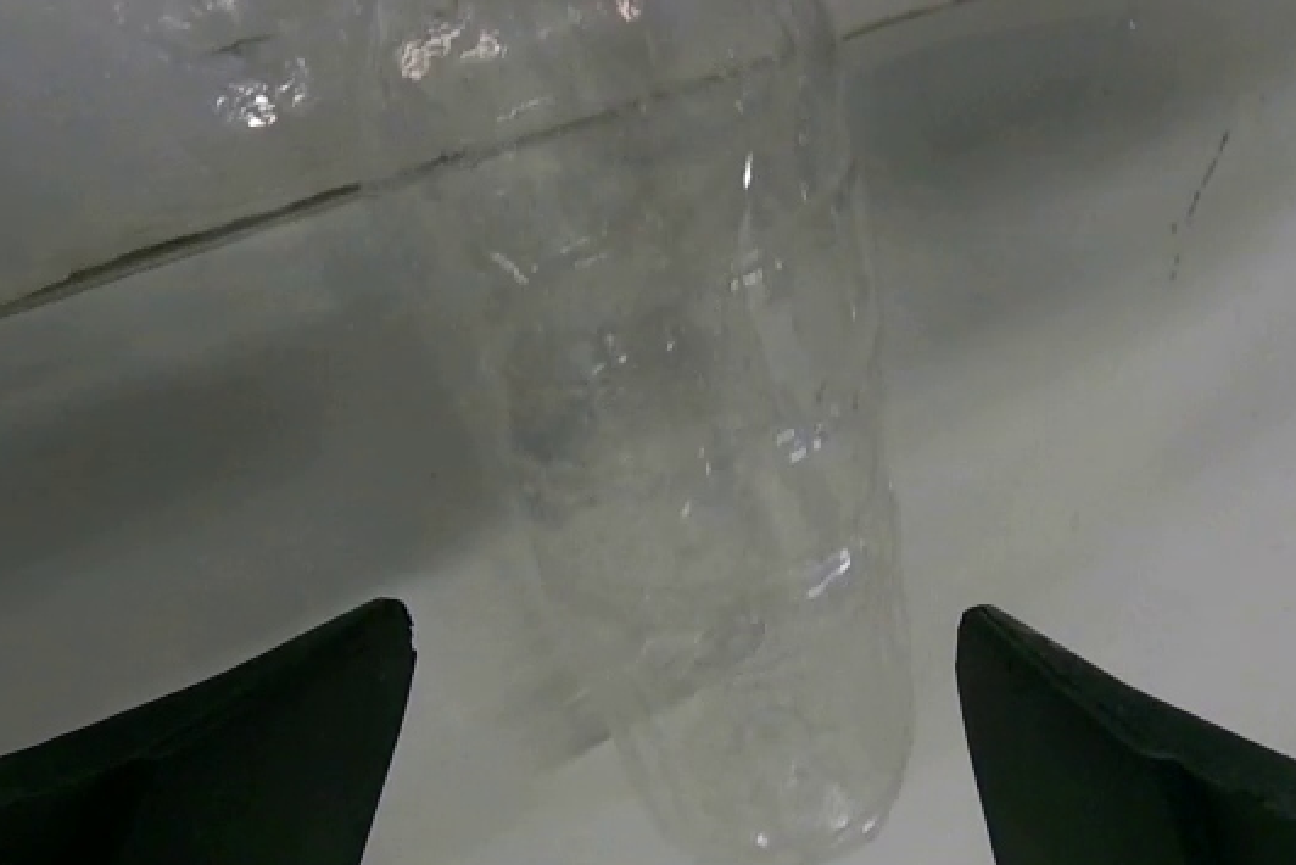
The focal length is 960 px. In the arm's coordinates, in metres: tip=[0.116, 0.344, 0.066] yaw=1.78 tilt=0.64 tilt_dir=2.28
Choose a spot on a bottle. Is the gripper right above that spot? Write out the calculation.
Bottle: at (610, 152)
Spot straight below the gripper: (537, 471)
Gap right in the image ≈ 0.020 m
Gap up in the image ≈ 0.058 m
Image right, in the arm's axes = (cos(yaw), sin(yaw)) = (cos(1.78), sin(1.78)) = (-0.208, 0.978)
Image up, in the arm's axes = (-sin(yaw), cos(yaw)) = (-0.978, -0.208)
Move = gap right × image right + gap up × image up = 0.020 × (-0.208, 0.978) + 0.058 × (-0.978, -0.208) = (-0.061, 0.007) m
New position = tip + move = (0.116, 0.344) + (-0.061, 0.007) = (0.055, 0.351) m
Length of the move = √((-0.061)² + 0.007²) = 0.061 m
Lined up (within 0.02 m)? 0.061 ≥ 0.02, so no
